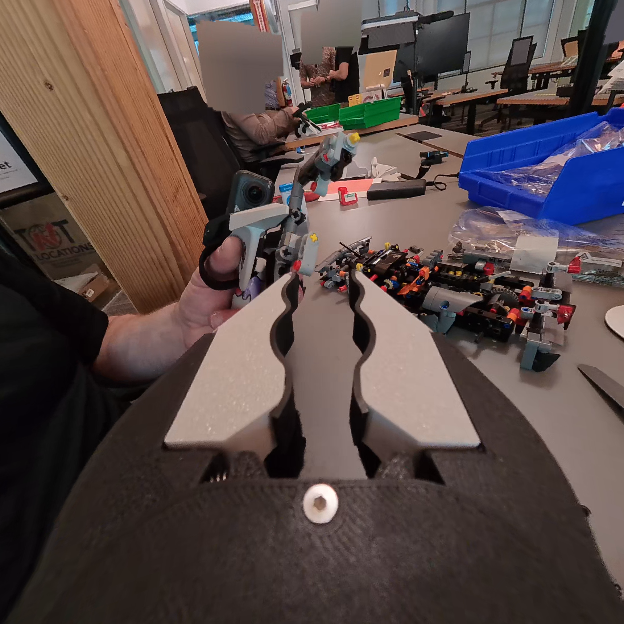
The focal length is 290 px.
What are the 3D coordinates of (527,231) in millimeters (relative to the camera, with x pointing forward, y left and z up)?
(364, -281, 107)

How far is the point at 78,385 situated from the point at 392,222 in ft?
1.672

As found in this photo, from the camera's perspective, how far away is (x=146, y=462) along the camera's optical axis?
6.2cm

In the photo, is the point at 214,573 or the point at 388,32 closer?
the point at 214,573

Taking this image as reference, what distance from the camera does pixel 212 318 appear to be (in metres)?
0.264

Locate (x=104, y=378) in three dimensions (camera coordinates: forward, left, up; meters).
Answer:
(0.352, 0.240, -0.075)

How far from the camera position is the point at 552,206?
0.371 meters

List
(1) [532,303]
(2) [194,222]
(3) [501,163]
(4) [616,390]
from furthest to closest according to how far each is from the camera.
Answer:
(2) [194,222], (3) [501,163], (1) [532,303], (4) [616,390]

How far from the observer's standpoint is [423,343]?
8.8 centimetres

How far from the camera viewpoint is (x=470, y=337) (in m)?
0.282

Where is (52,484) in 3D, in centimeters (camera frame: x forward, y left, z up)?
(22.1, 18.4, -12.2)

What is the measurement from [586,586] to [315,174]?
0.185m

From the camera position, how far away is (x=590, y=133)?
1.625 ft

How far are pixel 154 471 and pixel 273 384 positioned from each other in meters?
0.030

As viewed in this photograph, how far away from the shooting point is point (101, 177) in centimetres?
50.1

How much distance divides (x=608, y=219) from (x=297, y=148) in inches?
56.16

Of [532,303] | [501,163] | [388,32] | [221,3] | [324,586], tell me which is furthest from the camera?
[221,3]

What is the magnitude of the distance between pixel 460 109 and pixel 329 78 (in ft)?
8.858

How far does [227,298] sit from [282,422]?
21.7 cm

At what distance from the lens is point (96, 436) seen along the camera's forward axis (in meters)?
0.267

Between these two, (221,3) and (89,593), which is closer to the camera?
(89,593)

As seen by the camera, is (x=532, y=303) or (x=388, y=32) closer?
(x=532, y=303)

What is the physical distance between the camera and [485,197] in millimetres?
473
